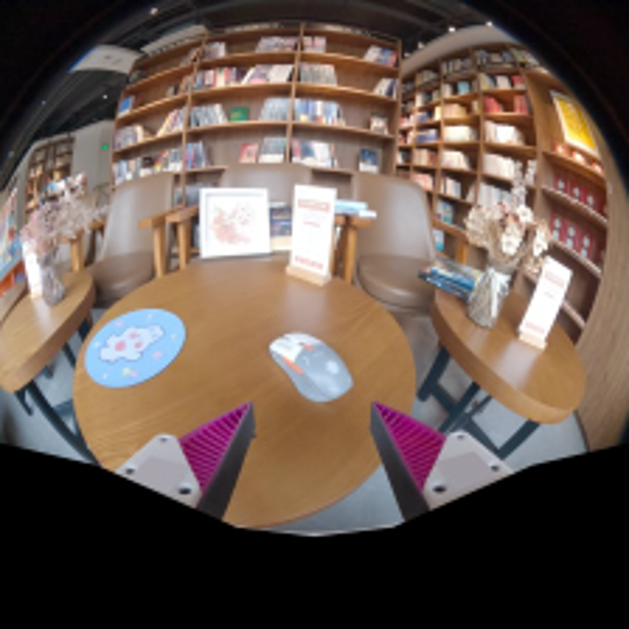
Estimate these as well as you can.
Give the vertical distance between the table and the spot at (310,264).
About 3.8 centimetres
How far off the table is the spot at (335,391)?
About 1.6 centimetres
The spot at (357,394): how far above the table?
About 0.0 centimetres
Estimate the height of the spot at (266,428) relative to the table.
About 0.0 centimetres
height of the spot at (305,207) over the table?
About 16.6 centimetres
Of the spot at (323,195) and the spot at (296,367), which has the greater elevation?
The spot at (323,195)
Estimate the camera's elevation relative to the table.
About 24.8 centimetres
